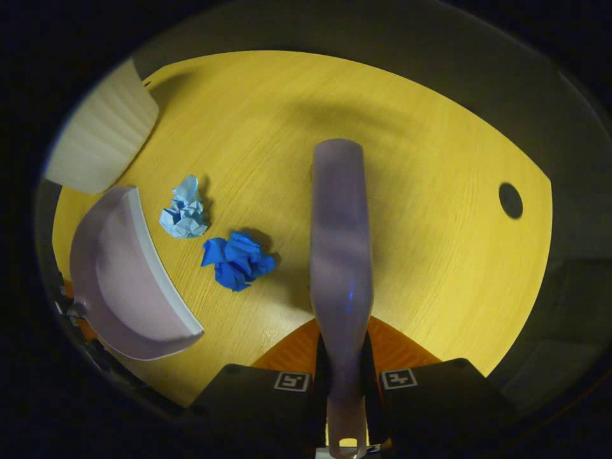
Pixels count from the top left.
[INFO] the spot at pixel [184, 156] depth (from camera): 0.181 metres
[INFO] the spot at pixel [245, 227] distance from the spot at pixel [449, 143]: 0.233 metres
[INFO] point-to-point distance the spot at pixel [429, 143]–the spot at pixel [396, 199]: 0.089 metres
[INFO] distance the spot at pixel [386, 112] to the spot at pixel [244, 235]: 0.198 metres
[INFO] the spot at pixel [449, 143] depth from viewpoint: 0.165 metres
